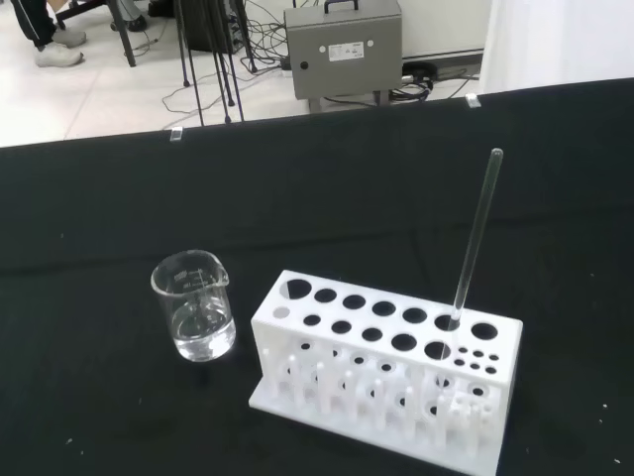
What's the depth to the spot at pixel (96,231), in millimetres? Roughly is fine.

824 mm

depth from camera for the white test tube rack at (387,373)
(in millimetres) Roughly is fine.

513 mm

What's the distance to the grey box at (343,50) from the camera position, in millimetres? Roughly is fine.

2356 mm

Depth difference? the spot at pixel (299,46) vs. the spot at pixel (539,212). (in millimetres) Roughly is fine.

1564 mm

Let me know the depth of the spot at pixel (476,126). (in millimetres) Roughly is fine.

952 mm

